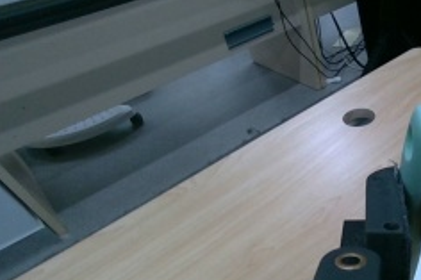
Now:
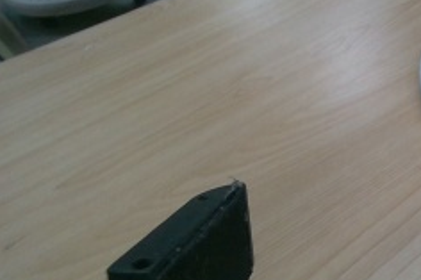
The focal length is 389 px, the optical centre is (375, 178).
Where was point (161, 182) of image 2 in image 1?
out of view
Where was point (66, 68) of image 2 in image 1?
[121, 249]
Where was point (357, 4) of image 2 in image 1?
[331, 177]
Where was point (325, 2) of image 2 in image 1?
[308, 177]
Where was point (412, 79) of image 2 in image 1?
hidden
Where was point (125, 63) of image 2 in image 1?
[165, 241]
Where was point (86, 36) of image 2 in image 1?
[132, 219]
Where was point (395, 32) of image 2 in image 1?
[359, 201]
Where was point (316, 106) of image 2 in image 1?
[307, 269]
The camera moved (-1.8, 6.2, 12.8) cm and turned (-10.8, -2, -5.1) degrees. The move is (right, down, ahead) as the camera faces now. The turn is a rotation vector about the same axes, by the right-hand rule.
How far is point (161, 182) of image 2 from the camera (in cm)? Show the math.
In image 1: out of view, so can't triangulate
Depth by eye ~ 23.6 cm
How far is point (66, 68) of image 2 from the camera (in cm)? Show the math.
In image 1: (121, 249)
Lens distortion: small
Without the rotation = (121, 249) rotated by (10.8, 2, 5.1) degrees = (141, 153)
Parallax in y = 153 - 68 = 85 px
Pixels from centre = 153 - 178 = -25 px
Depth = (focal length * move down - pixels from centre * move ahead) / parallax = (389 * 6.2 - (-25) * 12.8) / 85 = (2411.8 - (-320)) / 85 = 2731.8 / 85 = 32.1 cm
